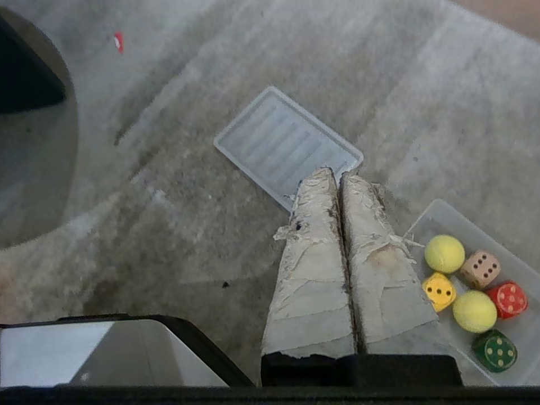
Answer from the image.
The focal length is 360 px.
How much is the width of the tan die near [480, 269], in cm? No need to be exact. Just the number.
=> 5
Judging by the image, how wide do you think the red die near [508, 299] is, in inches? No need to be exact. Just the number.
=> 2
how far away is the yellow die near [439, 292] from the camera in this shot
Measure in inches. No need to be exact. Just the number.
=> 23
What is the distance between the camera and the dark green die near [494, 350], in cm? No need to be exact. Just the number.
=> 55
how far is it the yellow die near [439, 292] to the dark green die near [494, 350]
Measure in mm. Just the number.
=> 115
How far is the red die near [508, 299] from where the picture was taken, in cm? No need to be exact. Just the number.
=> 57
